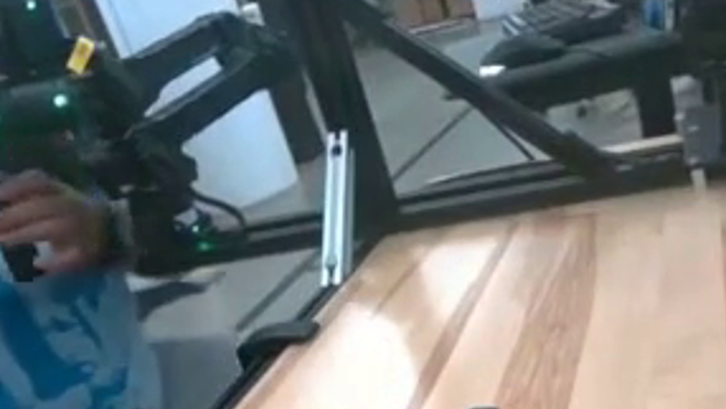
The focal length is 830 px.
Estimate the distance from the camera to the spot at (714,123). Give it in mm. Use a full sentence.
In this image, the depth of the spot at (714,123) is roughly 689 millimeters.
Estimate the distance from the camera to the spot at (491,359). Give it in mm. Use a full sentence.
In this image, the depth of the spot at (491,359) is roughly 502 millimeters.
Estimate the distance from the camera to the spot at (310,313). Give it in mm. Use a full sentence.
In this image, the depth of the spot at (310,313) is roughly 670 millimeters.
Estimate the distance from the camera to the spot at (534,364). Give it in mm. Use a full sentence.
In this image, the depth of the spot at (534,364) is roughly 477 millimeters.
